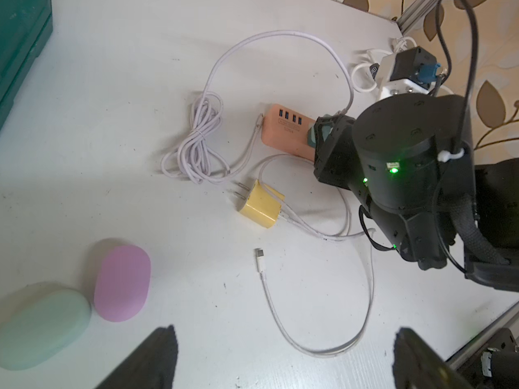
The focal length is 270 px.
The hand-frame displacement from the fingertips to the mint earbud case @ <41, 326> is 7.0 in to the left, 3.5 in down and 2.9 in forward.
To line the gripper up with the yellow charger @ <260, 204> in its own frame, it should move 1.1 in to the left and 3.0 in down.
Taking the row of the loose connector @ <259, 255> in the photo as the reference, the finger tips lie below it.
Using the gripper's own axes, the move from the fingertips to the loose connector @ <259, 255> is 1.2 in to the left, 4.9 in down and 7.6 in forward.
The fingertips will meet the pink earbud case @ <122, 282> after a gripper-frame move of 5.5 in to the left, 3.4 in down and 4.5 in forward.
